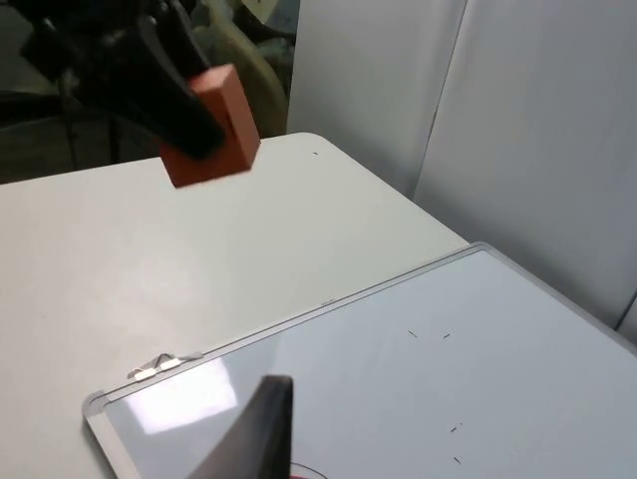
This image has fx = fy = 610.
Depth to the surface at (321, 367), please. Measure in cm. 65.1 centimeters
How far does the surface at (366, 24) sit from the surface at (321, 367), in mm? 656 millimeters
